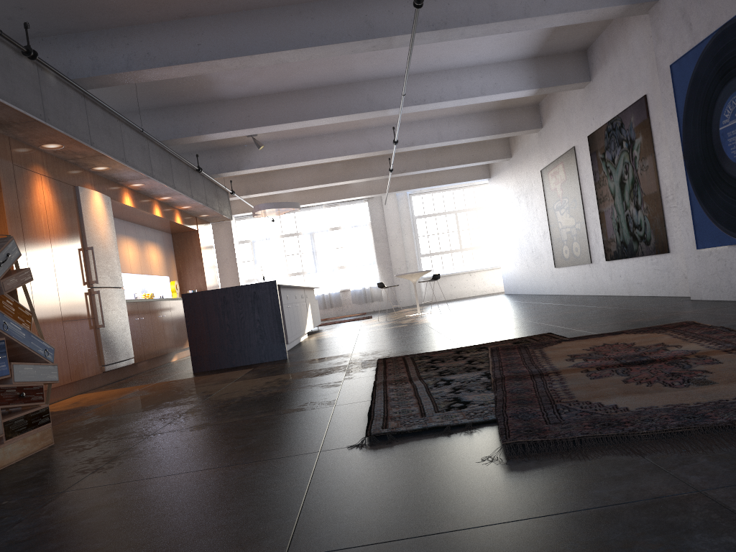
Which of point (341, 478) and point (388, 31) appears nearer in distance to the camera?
point (341, 478)

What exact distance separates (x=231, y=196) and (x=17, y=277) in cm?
1226

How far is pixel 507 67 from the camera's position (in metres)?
10.1

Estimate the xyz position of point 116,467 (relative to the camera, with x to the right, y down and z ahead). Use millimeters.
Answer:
(-1324, 846, 3031)

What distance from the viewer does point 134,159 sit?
27.7 feet

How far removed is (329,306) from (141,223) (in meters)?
10.3

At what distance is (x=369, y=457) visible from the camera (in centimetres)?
252

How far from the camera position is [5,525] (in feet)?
7.63

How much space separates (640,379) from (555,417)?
728 mm

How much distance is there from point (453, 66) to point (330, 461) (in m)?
8.64

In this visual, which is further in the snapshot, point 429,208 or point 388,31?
point 429,208

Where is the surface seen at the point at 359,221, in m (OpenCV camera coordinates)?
(-1.22, -2.30, 21.44)

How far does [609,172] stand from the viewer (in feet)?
32.7

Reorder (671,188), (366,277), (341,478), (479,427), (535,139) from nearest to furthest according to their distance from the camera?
(341,478) < (479,427) < (671,188) < (535,139) < (366,277)

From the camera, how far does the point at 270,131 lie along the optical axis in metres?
10.3

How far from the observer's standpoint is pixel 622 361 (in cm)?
370

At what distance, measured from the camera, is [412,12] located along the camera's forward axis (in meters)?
7.19

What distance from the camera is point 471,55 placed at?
9.63 meters

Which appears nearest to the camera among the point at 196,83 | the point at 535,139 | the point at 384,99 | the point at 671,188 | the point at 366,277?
the point at 671,188

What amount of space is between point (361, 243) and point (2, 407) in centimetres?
1805

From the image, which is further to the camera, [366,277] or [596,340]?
[366,277]

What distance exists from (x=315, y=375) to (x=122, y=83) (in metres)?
4.40

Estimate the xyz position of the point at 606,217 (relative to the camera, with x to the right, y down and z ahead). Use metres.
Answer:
(3.44, -1.18, 10.35)
